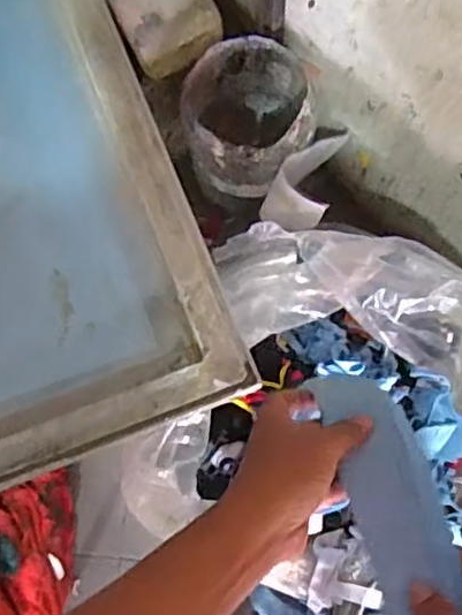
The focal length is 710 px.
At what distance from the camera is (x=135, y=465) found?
99.7 cm

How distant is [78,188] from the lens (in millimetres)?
725

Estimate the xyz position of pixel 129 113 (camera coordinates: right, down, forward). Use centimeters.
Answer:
(-10.1, -19.3, 71.5)

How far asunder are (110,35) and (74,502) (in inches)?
34.63

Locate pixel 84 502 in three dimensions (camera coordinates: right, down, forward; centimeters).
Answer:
(-27.0, 36.1, 132.1)

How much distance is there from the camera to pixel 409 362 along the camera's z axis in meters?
1.047

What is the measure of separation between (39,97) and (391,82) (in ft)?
1.947

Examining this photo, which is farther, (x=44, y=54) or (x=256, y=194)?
(x=256, y=194)

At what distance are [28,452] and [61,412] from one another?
0.044m

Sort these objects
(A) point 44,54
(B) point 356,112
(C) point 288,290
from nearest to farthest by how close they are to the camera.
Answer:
(A) point 44,54 < (C) point 288,290 < (B) point 356,112

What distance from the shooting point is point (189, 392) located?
0.641m

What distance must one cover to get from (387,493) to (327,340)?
60.8cm

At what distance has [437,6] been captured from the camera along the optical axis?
35.92 inches

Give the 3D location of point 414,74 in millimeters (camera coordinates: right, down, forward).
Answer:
(270, -344, 1053)

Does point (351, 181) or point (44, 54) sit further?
point (351, 181)

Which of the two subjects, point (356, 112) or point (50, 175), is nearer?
point (50, 175)

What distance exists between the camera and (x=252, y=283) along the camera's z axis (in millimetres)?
1082

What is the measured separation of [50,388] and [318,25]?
32.40 inches

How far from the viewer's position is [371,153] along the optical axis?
1.304 meters

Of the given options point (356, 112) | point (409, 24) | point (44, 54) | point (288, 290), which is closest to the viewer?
point (44, 54)

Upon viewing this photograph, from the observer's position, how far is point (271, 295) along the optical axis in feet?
3.509

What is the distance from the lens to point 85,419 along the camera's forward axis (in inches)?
25.33

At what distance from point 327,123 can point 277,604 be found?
87.5cm
